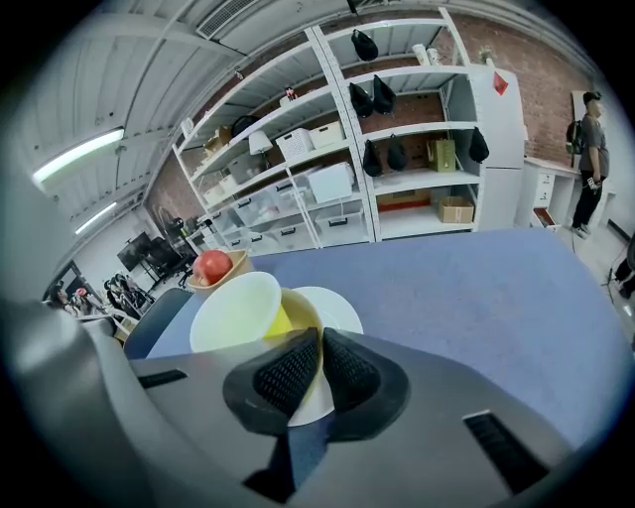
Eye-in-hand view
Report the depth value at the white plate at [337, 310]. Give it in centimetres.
The white plate at [337, 310] sits about 15.7 centimetres away.
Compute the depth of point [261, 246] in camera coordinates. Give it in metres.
The depth is 1.776 metres.
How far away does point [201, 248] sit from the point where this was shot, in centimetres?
Estimated at 306.7 centimetres.
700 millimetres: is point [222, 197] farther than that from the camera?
yes
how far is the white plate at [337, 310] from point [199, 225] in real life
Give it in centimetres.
It's about 327.6 centimetres.
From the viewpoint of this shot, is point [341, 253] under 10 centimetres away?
no
